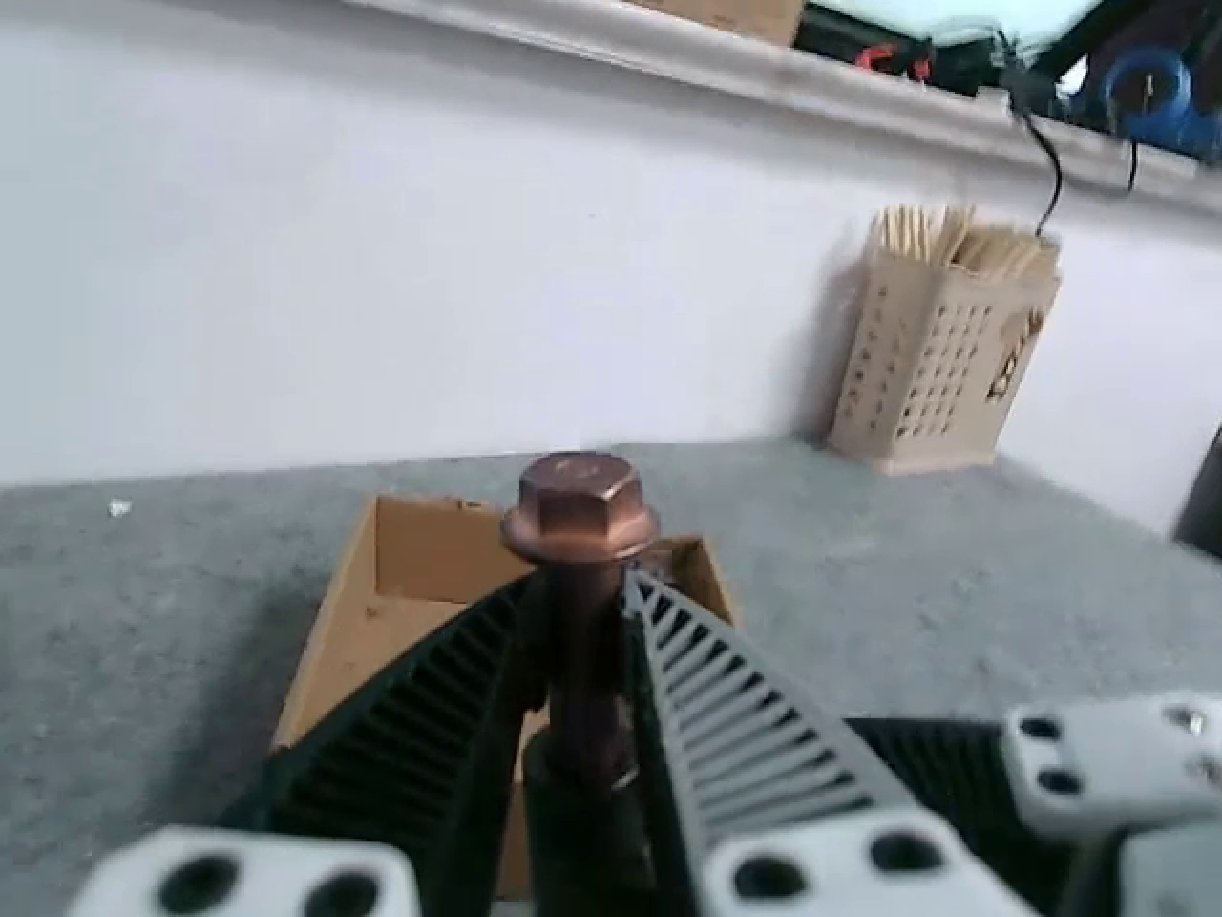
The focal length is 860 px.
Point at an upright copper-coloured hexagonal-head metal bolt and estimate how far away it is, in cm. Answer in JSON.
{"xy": [577, 511], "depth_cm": 10.6}
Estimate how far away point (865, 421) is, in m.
0.672
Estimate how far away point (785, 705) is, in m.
0.091
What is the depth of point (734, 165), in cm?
55.1
